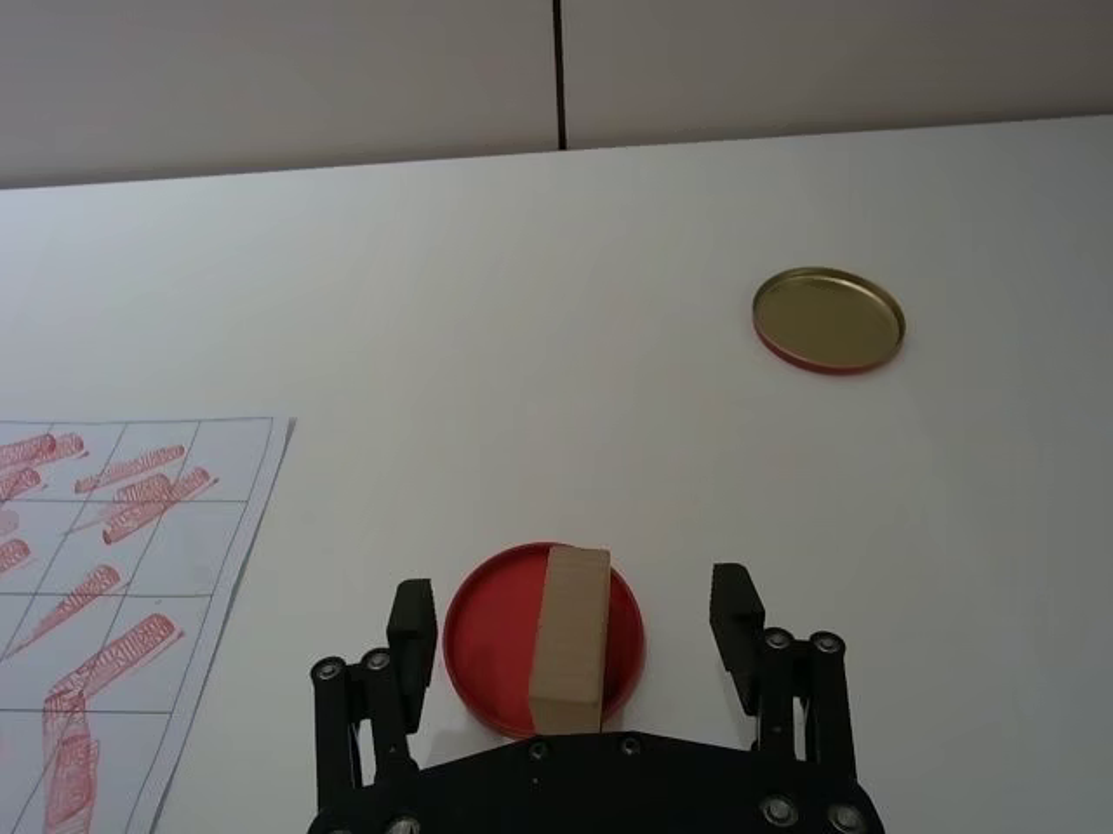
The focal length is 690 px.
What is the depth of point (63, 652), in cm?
24.4
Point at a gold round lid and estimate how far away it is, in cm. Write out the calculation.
Pixel: (828, 317)
Edges: (752, 321), (905, 321)
Size in pixels = 905 - 752 = 153 px
True size ≈ 7.2 cm
Depth = focal length · true size / size in pixels = 690 · 7.2 / 153 = 32.5 cm
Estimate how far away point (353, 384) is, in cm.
30.8
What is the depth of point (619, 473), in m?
0.281
